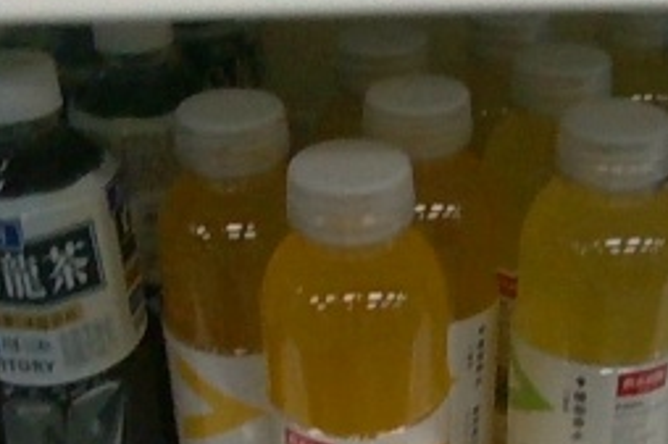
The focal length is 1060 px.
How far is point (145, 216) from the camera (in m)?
0.400
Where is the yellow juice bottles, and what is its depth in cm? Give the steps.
Pixel: (361, 384)
Opposite edges: (269, 388), (451, 388)
Span in the image = 451 - 269 = 182 px
True span ≈ 6.1 cm
Distance from the camera = focal length · true span / span in the image = 1060 · 6.1 / 182 = 35.5 cm
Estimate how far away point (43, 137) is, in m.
0.347
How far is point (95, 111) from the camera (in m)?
0.395
